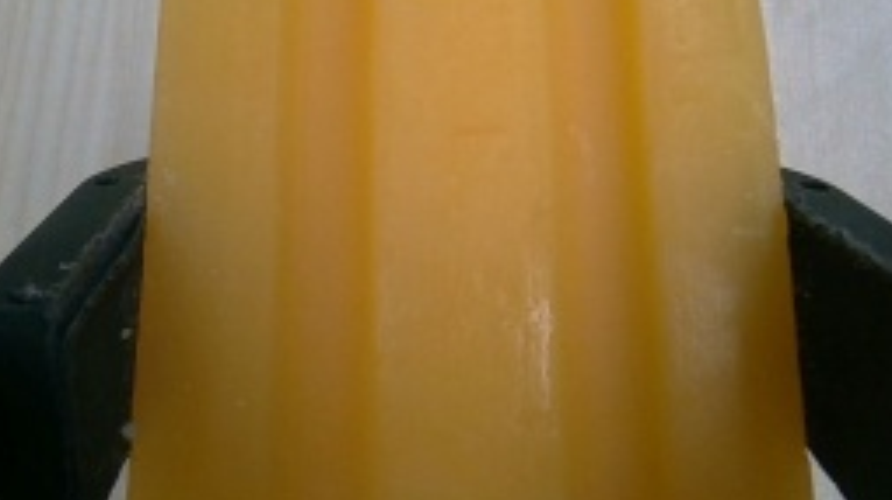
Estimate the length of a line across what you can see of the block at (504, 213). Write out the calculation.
Physical size ≈ 6.6 cm
Edge pixels: (148, 213), (785, 213)
Apparent size = 785 − 148 = 637 px
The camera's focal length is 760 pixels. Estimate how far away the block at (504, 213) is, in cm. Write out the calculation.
Depth = focal length × physical size ÷ apparent size = 760 × 6.6 ÷ 637 = 7.9 cm
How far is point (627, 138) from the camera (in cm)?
7.9
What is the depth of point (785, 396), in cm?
7.4
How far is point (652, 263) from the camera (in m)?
0.08
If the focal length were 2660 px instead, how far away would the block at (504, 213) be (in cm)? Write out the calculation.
Depth = focal length × physical size ÷ apparent size = 2660 × 6.6 ÷ 637 = 27.6 cm
